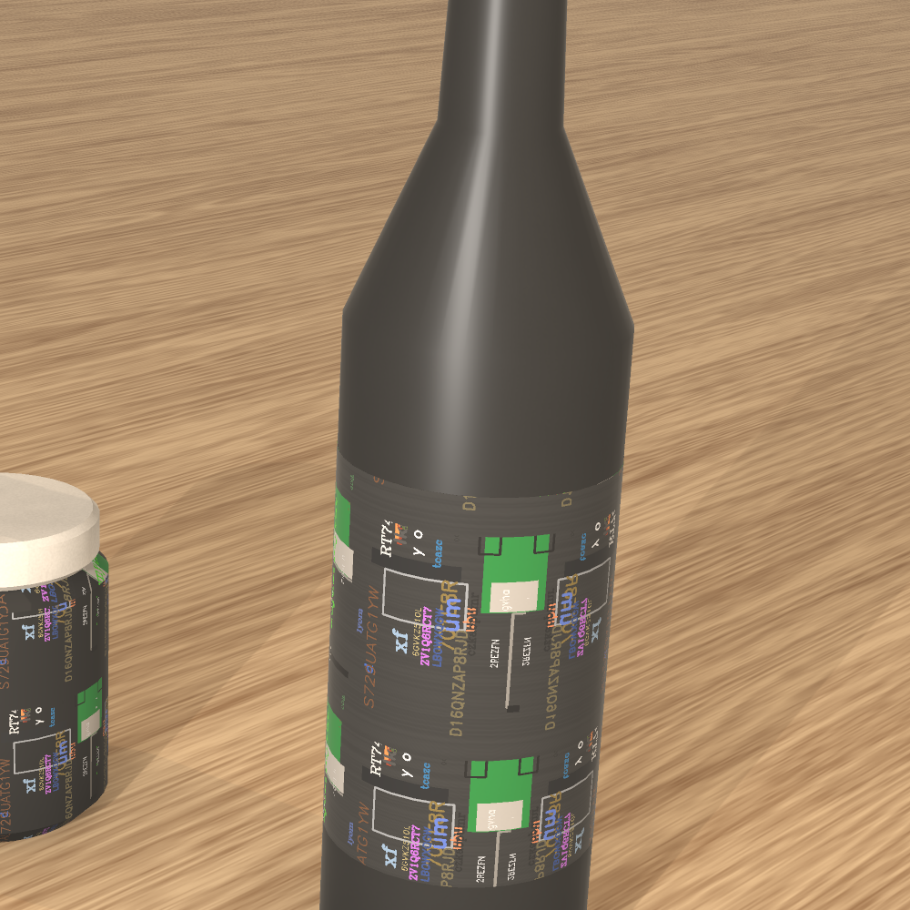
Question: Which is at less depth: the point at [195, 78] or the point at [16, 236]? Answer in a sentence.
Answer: The point at [16, 236] is nearer.

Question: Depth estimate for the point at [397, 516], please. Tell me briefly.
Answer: Roughly 22.5 inches.

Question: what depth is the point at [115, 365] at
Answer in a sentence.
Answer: It's 45.9 inches away.

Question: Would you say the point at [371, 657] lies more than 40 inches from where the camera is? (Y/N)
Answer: N

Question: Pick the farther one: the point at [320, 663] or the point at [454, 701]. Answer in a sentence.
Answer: I think the point at [320, 663].

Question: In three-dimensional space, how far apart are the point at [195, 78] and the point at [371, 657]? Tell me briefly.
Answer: Roughly 57.9 inches.

